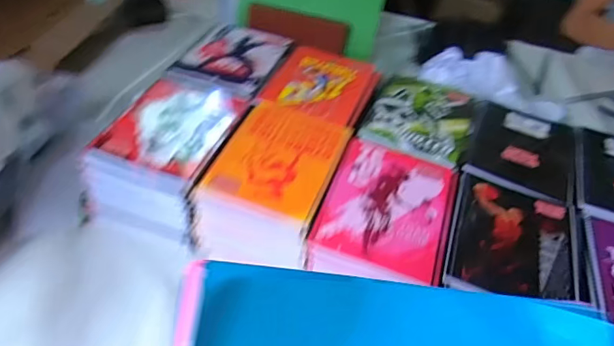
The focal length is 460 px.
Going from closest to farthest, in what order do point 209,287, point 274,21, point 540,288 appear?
point 209,287, point 540,288, point 274,21

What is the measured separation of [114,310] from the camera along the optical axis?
22.37 inches

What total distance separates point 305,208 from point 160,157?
20.3cm

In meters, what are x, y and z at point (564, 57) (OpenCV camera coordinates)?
(0.608, -0.272, 1.096)

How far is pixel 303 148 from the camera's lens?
652 millimetres

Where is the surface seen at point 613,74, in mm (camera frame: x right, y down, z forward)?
(701, -226, 1060)

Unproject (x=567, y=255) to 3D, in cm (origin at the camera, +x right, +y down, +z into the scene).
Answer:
(31.7, 10.0, 56.5)

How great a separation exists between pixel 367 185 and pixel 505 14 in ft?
6.357

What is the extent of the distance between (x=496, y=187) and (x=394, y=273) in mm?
220

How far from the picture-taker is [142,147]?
616mm

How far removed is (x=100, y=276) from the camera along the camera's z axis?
1.944 ft

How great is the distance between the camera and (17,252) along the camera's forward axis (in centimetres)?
59.8

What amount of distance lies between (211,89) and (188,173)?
18.4cm

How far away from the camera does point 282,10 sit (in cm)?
88.9

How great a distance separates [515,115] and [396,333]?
58.1cm

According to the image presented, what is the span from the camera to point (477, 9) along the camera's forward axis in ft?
7.413

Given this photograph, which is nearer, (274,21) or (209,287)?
(209,287)

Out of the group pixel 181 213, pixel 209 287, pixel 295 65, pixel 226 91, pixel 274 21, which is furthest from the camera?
pixel 274 21

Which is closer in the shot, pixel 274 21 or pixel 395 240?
pixel 395 240

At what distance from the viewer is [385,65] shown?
106.5 cm

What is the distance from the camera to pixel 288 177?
61.1 cm

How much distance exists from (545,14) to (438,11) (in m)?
0.547
